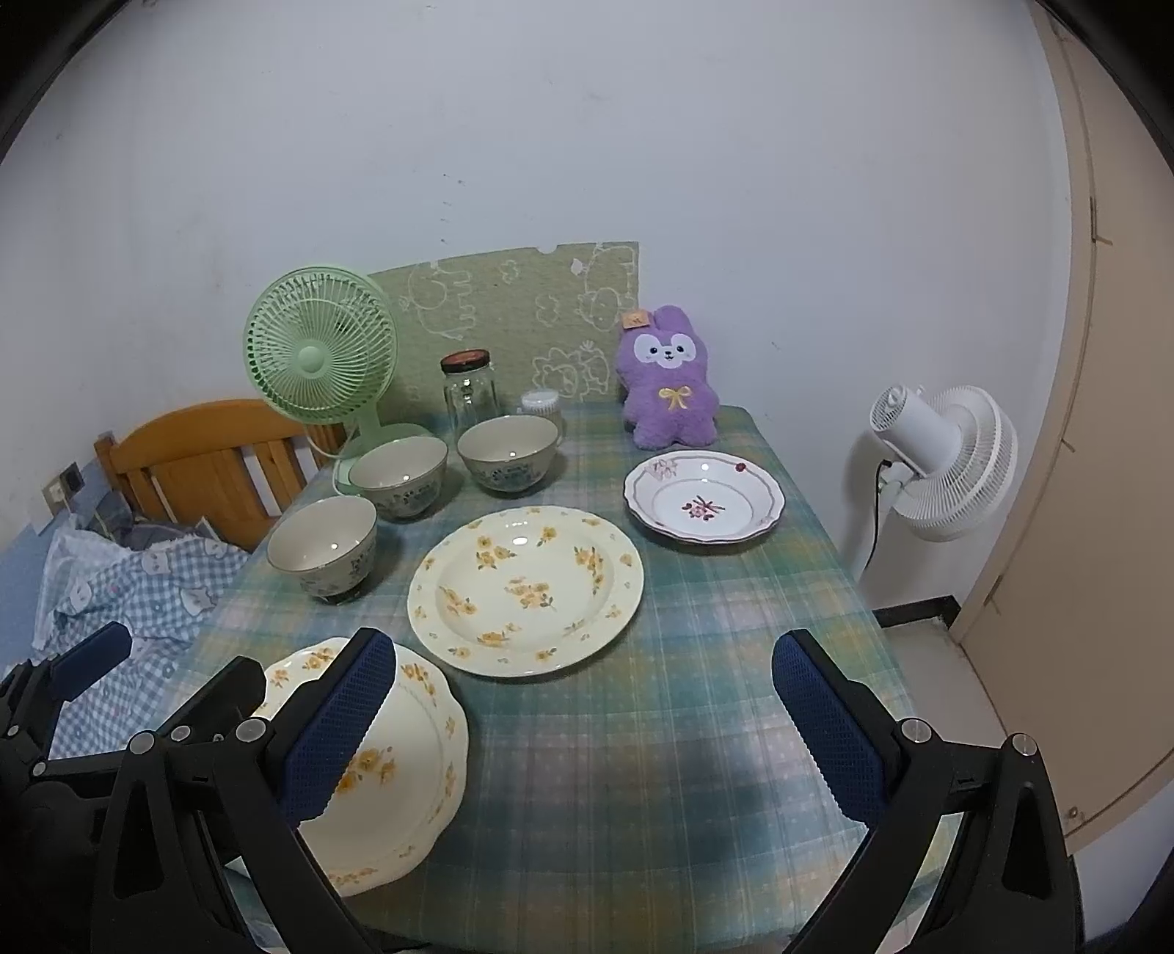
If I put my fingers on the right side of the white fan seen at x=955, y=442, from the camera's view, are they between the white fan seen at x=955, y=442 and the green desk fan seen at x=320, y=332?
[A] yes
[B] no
B
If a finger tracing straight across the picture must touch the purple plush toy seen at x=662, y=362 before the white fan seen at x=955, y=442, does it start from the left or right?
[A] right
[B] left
B
